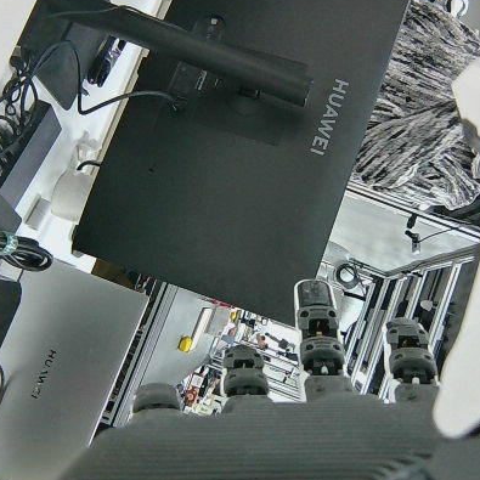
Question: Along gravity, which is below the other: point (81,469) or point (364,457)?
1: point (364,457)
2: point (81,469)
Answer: 2

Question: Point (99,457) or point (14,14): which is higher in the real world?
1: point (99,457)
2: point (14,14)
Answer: 1

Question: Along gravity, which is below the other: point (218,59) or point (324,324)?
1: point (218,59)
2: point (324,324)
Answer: 1

